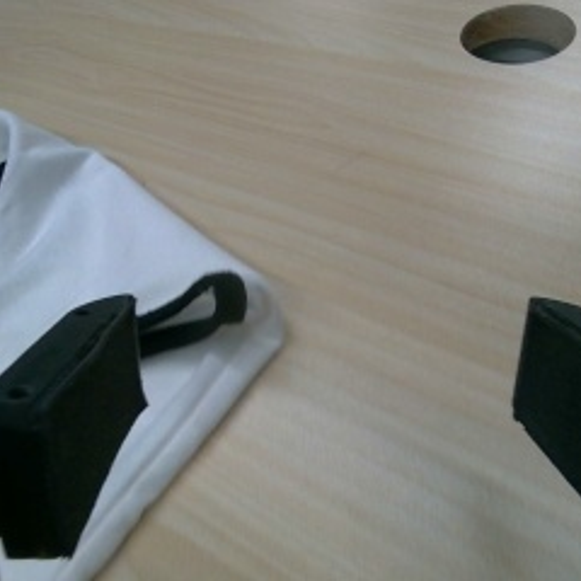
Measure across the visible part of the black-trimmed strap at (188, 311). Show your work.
True size: about 1.6 cm
Endpoints: (181, 295), (200, 337)
Apparent size = sqrt((200 - 181)^2 + (337 - 295)^2) = 46 px
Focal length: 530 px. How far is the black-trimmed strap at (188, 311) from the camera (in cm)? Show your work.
Distance = focal length * true size / apparent size = 530 * 1.6 / 46 = 18.4 cm
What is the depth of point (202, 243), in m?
0.205
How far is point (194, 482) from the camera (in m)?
0.155
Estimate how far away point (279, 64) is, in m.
0.272
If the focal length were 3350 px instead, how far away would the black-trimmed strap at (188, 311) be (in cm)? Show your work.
Distance = focal length * true size / apparent size = 3350 * 1.6 / 46 = 116.5 cm
